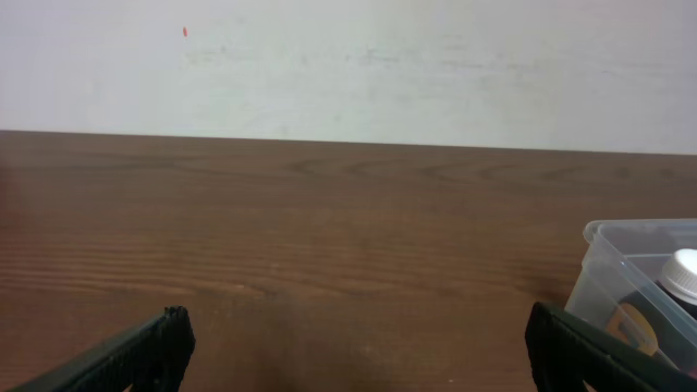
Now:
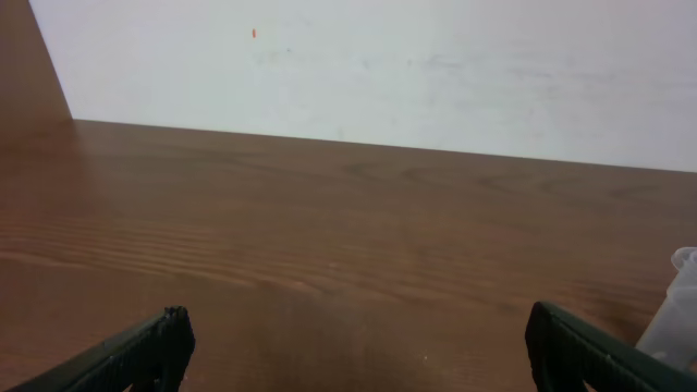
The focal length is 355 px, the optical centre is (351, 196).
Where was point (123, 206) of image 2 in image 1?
[45, 221]
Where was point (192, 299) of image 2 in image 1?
[124, 313]
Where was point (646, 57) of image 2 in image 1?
[564, 48]
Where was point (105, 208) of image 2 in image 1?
[22, 225]
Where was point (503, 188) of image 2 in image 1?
[444, 178]
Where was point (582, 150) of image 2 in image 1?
[516, 137]
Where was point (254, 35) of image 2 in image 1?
[185, 33]
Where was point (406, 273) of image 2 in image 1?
[349, 267]
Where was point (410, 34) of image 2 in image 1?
[345, 29]
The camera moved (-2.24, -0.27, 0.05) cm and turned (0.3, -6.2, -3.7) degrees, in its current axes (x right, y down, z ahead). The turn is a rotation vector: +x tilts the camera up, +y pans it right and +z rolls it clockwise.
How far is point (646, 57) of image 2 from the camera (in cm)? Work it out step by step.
Same point in image 1: (564, 48)
Lens distortion: small
Without the rotation = (564, 48) rotated by (-0.3, 6.2, 3.7) degrees = (630, 55)
Shift in x = 630 - 646 = -16 px
Pixels from centre = 630 - 351 = 279 px
Depth = (focal length × move right - pixels from centre × move ahead) / shift = (355 × (-2.24) - 279 × 0.05) / (-16) = (-795.2 - 13.95) / (-16) = -809.15 / (-16) = 50.6 cm
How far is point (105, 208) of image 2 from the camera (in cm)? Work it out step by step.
Same point in image 1: (22, 225)
Lens distortion: small
Without the rotation = (22, 225) rotated by (-0.3, 6.2, 3.7) degrees = (86, 206)
Shift in x = 86 - 105 = -19 px
Pixels from centre = 86 - 351 = -265 px
Depth = (focal length × move right - pixels from centre × move ahead) / shift = (355 × (-2.24) - (-265) × 0.05) / (-19) = (-795.2 - (-13.25)) / (-19) = -781.95 / (-19) = 41.2 cm
